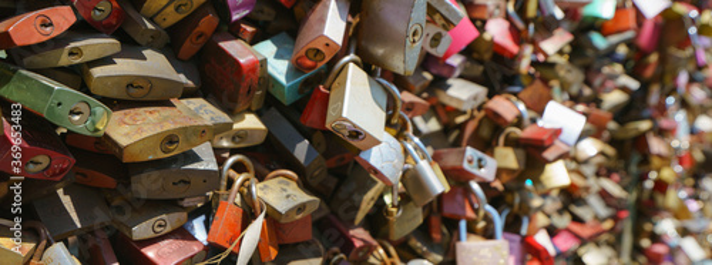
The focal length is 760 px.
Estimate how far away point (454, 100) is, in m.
0.46
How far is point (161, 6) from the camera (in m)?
0.34
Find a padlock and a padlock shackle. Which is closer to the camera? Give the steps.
Padlock: at (66, 50), depth ≈ 31.0 cm
Padlock shackle: at (393, 96), depth ≈ 39.2 cm
Compare the depths: 31.0 < 39.2
Closer: padlock
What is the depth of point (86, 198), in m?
0.34
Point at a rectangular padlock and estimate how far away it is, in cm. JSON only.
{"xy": [154, 130], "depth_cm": 32.1}
